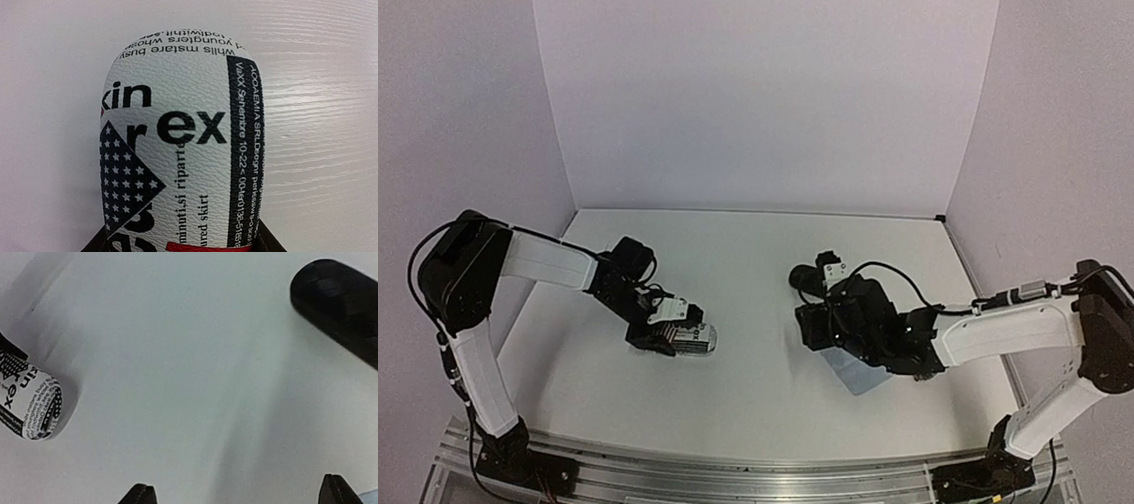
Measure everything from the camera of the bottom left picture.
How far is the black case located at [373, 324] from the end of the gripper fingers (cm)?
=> Looks like 19.5 cm.
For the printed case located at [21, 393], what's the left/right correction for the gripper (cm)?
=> Probably 17.4 cm left.
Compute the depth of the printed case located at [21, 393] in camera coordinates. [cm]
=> I'd estimate 22.7 cm.
